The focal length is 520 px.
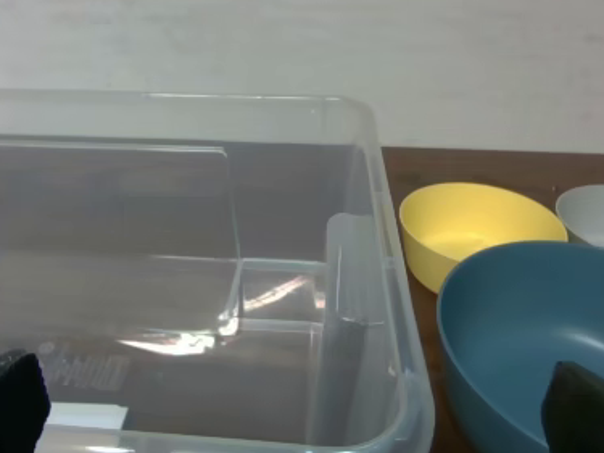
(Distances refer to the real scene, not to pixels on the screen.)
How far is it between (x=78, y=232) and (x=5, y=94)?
4.42 inches

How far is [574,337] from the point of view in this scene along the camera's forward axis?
339 mm

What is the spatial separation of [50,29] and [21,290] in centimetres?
30.8

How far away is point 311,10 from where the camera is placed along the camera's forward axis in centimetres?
51.0

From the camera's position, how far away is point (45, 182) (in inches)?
14.85

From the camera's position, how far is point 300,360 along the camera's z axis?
327 mm

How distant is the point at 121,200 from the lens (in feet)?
1.256

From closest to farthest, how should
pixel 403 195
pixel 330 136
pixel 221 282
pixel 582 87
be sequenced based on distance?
pixel 330 136 → pixel 221 282 → pixel 403 195 → pixel 582 87

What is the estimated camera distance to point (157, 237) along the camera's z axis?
1.313ft

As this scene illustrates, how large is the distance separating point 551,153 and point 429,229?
23.6 cm

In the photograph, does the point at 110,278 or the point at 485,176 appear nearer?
the point at 110,278

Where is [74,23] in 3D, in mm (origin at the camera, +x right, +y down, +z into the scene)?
(-237, -212, 530)

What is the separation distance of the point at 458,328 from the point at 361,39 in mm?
333

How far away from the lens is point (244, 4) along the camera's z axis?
1.664 feet

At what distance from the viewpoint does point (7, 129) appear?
1.180 feet

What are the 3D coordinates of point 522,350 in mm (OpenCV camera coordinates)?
(139, 78, 335)

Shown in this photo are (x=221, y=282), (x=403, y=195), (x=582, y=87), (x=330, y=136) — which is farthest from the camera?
(x=582, y=87)

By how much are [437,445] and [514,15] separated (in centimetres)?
42.6

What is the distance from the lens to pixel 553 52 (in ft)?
1.753

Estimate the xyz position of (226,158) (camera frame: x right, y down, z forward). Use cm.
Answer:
(-5.3, -4.7, 36.3)

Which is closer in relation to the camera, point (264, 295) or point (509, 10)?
point (264, 295)

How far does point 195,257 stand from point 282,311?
0.298ft

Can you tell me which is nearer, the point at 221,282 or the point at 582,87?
the point at 221,282
